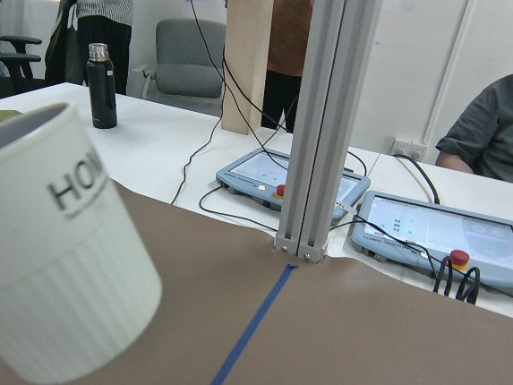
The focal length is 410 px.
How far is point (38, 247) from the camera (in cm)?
13.2
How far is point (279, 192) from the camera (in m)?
0.847
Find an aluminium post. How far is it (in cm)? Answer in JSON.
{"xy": [317, 134], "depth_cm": 47.2}
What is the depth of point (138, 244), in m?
0.174
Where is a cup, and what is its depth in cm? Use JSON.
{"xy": [38, 260], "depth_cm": 13.3}
